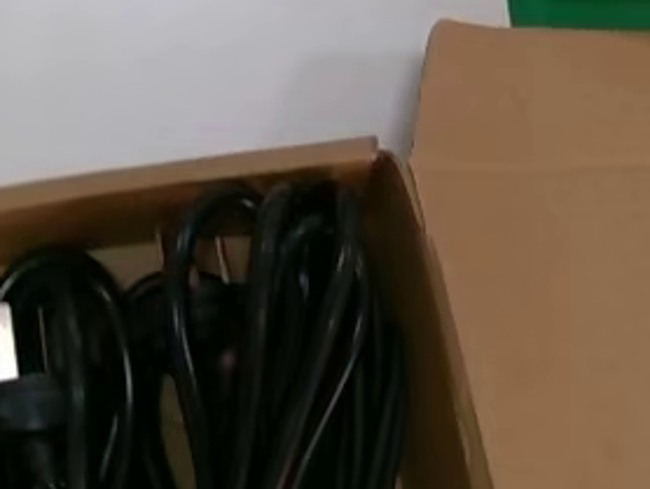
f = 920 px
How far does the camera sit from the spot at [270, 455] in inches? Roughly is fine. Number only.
9
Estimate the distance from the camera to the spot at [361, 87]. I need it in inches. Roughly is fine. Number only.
12
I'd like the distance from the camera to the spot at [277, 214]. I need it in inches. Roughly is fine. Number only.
10
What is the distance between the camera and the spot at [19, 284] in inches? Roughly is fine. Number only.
10
